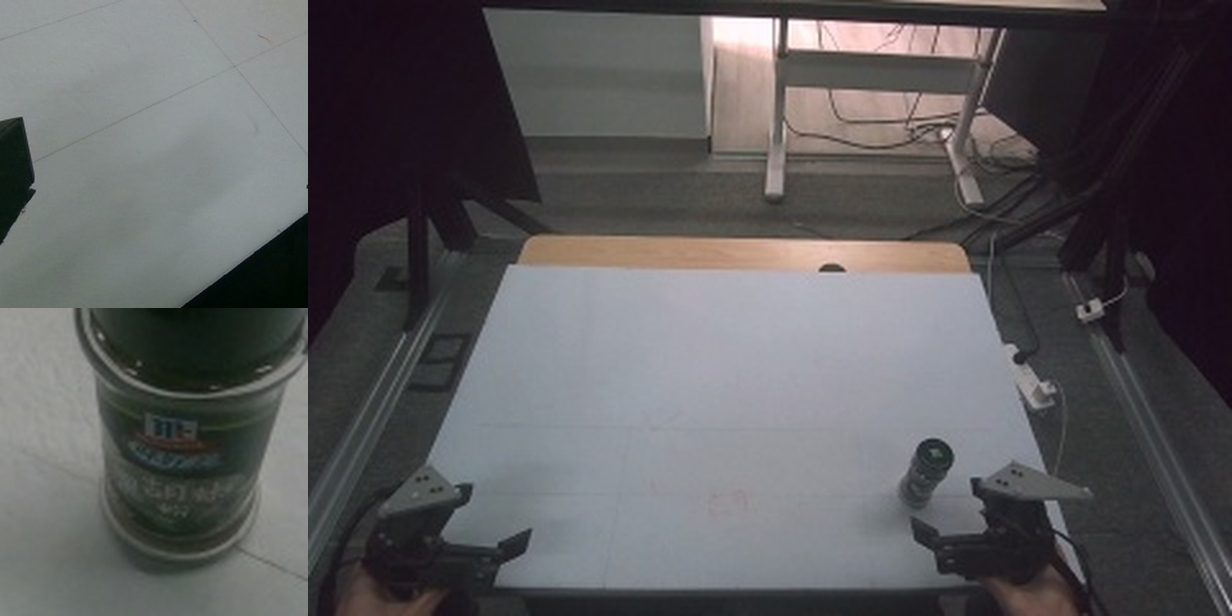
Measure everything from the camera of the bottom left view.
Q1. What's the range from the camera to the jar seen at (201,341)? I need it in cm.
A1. 10 centimetres, roughly.

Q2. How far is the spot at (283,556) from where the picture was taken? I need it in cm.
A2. The spot at (283,556) sits about 18 centimetres away.

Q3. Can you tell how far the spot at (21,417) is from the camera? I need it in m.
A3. I'd estimate 0.20 metres.

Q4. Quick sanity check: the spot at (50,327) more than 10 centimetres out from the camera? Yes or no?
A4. Yes

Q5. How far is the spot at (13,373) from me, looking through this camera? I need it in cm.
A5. The spot at (13,373) sits about 21 centimetres away.

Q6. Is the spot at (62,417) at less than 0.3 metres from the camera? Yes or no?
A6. Yes

